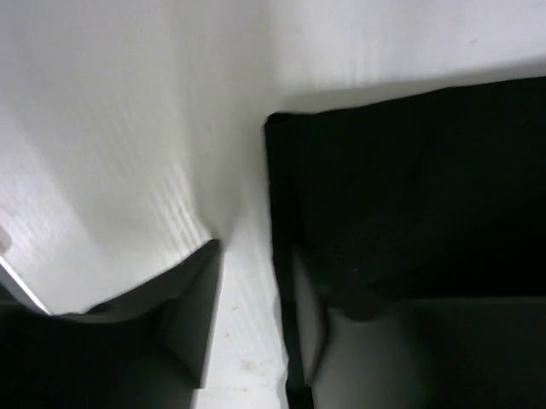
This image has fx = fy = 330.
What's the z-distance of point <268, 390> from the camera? 220 millimetres
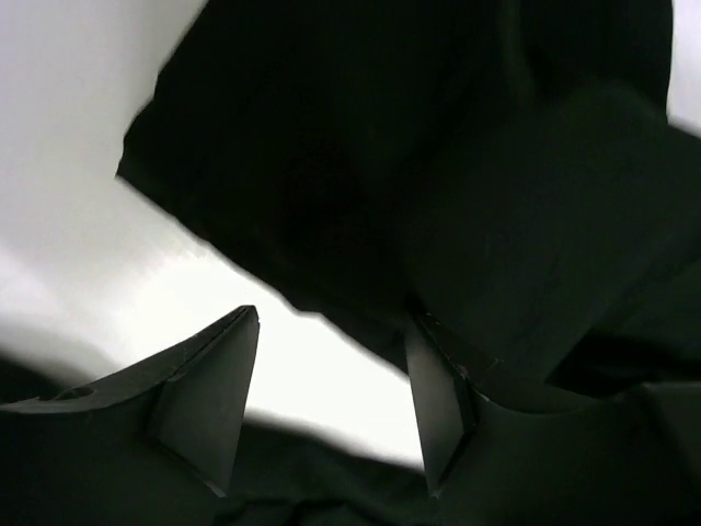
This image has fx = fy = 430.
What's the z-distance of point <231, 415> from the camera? 115 millimetres
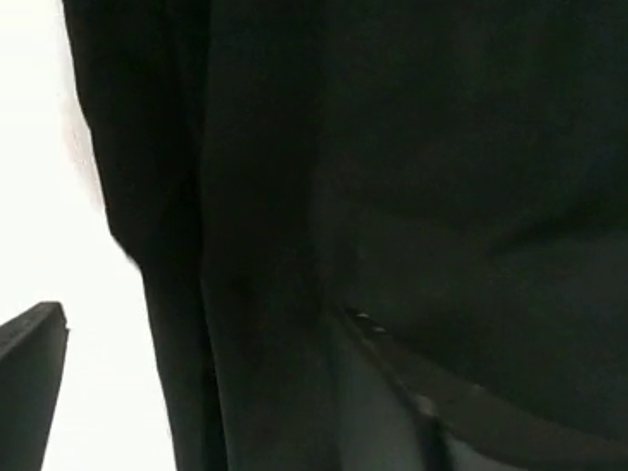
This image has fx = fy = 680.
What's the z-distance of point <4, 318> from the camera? 179 millimetres
